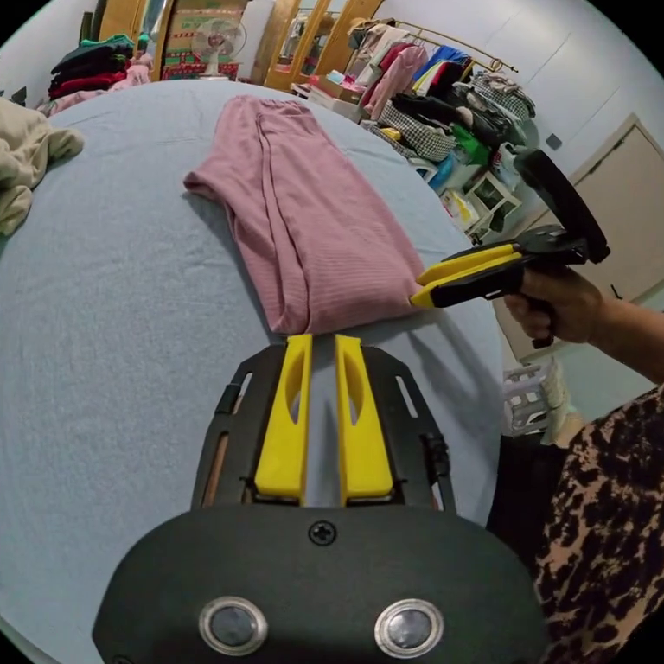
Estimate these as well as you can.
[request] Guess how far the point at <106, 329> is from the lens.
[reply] 17.2cm
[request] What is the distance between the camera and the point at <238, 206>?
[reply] 25.1cm
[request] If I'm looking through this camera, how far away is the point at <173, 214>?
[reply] 25.2cm
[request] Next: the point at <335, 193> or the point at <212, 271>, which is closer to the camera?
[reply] The point at <212, 271>
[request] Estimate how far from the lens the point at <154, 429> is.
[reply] 16.0cm
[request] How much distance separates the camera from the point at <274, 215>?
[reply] 28.2cm
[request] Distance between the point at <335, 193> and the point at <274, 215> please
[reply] 13.1cm
